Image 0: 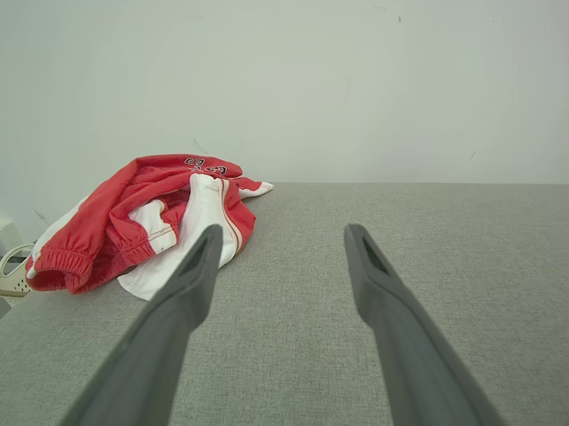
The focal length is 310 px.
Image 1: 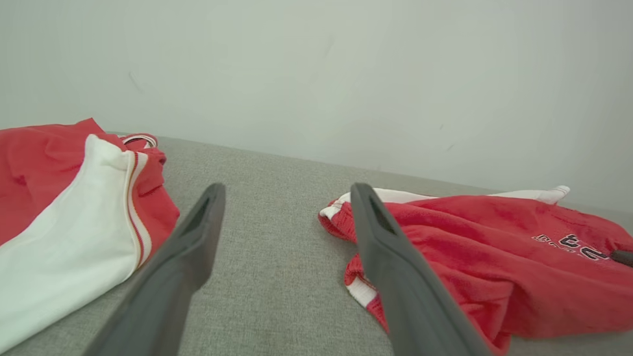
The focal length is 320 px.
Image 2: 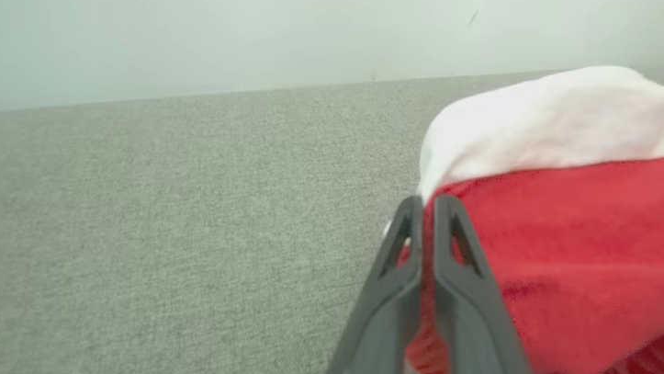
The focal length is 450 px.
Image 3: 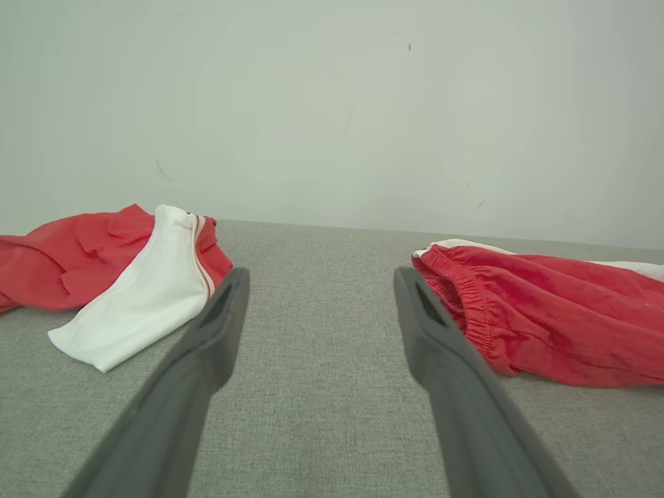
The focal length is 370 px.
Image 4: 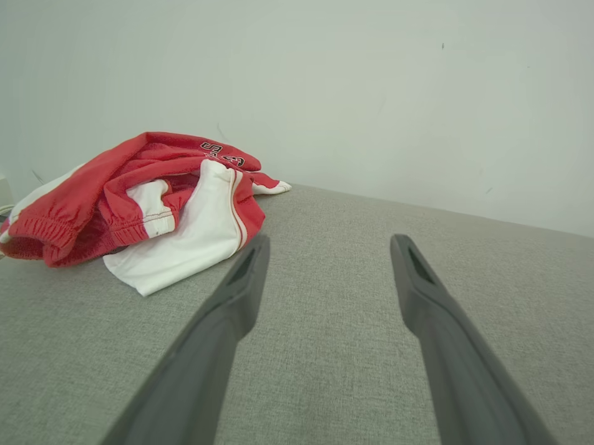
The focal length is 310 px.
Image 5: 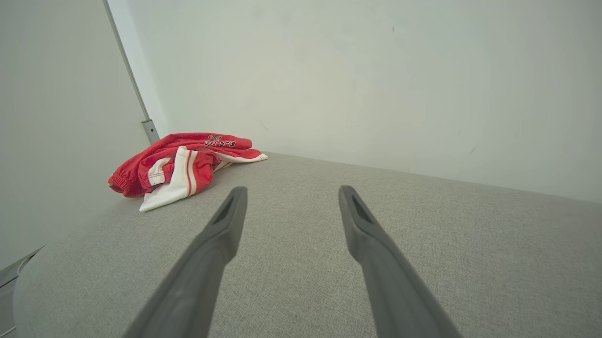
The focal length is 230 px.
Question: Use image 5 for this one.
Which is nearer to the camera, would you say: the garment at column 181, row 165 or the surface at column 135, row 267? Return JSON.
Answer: {"estimate": "surface at column 135, row 267"}

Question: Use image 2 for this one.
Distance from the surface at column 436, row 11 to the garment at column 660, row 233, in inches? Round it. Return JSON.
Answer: {"estimate_in": 17}

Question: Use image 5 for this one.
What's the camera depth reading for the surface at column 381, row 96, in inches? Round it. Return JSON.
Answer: {"estimate_in": 20}

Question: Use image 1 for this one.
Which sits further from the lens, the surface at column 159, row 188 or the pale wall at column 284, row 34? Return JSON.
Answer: {"estimate": "pale wall at column 284, row 34"}

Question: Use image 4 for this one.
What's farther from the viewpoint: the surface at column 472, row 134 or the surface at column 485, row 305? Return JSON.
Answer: {"estimate": "surface at column 472, row 134"}

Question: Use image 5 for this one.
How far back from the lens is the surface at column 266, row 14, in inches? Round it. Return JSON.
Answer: {"estimate_in": 23}

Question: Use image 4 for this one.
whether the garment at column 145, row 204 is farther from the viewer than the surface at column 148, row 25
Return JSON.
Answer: {"estimate": false}

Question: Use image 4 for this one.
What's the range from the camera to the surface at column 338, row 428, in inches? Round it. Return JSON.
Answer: {"estimate_in": 7}

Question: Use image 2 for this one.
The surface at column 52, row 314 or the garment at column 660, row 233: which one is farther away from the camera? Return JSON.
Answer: {"estimate": "surface at column 52, row 314"}

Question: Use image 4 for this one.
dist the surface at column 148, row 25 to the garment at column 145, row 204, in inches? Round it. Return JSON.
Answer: {"estimate_in": 19}

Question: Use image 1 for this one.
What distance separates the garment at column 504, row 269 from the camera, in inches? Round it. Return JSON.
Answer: {"estimate_in": 8}

